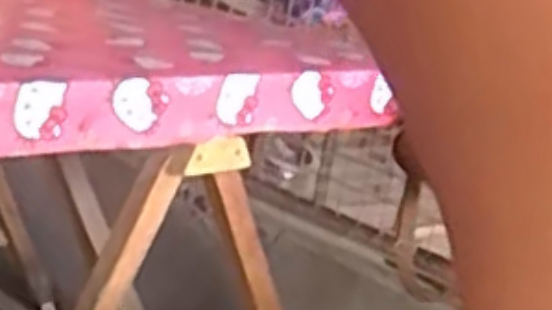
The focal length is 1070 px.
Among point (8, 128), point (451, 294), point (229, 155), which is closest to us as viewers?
point (8, 128)

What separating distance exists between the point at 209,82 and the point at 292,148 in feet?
3.870

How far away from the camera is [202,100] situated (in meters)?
1.424

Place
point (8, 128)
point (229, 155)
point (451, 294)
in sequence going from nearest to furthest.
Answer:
point (8, 128)
point (229, 155)
point (451, 294)

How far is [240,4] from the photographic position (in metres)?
2.342

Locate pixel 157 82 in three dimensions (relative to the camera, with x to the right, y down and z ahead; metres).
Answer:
(-0.151, -0.094, 1.375)

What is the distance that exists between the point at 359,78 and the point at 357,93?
0.022 meters

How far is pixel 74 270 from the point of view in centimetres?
262.6

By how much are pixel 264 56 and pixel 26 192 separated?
3.759 ft

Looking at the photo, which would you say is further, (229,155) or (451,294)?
(451,294)

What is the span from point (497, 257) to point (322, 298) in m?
1.880

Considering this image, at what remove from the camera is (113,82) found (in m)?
1.320

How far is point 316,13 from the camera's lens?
2339 millimetres

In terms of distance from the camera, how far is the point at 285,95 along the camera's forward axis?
1524 millimetres

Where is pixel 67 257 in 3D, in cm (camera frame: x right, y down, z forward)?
(-51.7, 25.4, 262.0)

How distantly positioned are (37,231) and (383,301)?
1.085 metres

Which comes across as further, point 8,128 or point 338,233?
point 338,233

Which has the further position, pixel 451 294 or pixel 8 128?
pixel 451 294

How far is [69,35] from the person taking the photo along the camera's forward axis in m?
1.541

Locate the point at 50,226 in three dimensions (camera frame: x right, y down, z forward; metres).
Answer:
(-0.562, 0.176, 2.637)

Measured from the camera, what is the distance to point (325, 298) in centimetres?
200.2

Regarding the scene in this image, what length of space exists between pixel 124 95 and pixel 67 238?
138.5cm

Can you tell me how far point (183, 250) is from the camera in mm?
2248
